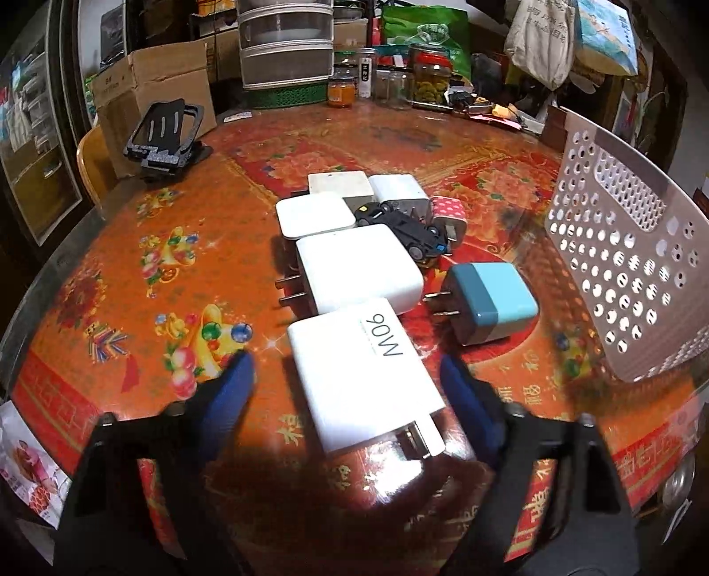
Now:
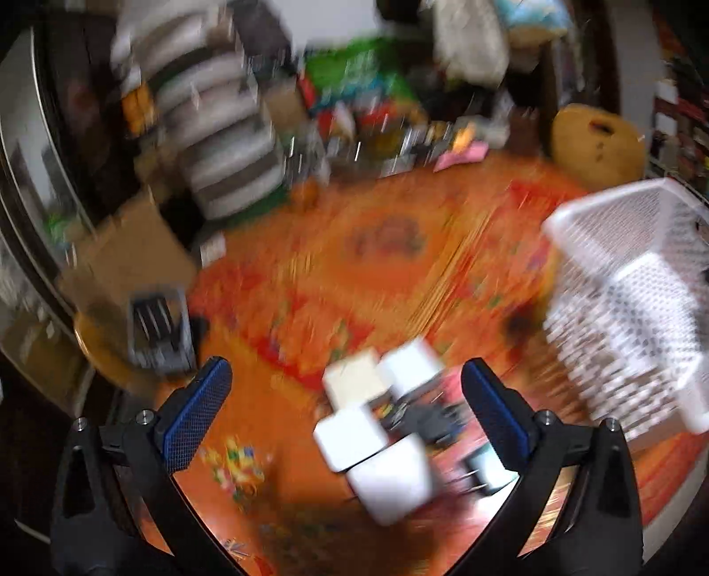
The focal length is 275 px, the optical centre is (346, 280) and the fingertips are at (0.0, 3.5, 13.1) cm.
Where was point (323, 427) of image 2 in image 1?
[290, 201]
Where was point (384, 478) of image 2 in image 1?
[340, 244]
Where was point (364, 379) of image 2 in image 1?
[349, 183]
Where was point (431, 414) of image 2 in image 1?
[413, 222]
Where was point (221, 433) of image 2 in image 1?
[173, 222]
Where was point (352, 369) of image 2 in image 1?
[340, 176]
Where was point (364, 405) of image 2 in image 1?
[341, 197]
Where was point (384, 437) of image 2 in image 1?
[353, 220]
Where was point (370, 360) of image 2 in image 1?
[360, 177]
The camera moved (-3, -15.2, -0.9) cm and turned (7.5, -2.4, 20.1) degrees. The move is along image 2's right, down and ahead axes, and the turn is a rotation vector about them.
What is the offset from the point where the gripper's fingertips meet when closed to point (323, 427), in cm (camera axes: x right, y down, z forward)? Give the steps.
Match in image 1: (290, 201)
Lens distortion: too large to triangulate
Depth by eye ≈ 22.1 cm
Right of the camera ≈ -2.0 cm
Down from the camera ≈ 13.2 cm
From the fingertips = (right, down, depth) − fingertips = (-2.0, 13.2, 22.1) − (0.0, 3.5, 13.1) = (-2.0, 9.7, 9.0) cm
Would closing now pinch that exact spot? no
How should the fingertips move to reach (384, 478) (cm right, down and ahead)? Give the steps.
Match in image 1: (340, 244)
Lens distortion: too large to triangulate
Depth by eye ≈ 17.0 cm
Right of the camera ≈ 3.0 cm
Down from the camera ≈ 15.4 cm
From the fingertips = (right, down, depth) − fingertips = (3.0, 15.4, 17.0) − (0.0, 3.5, 13.1) = (3.0, 11.9, 3.9) cm
Would closing now pinch that exact spot? no
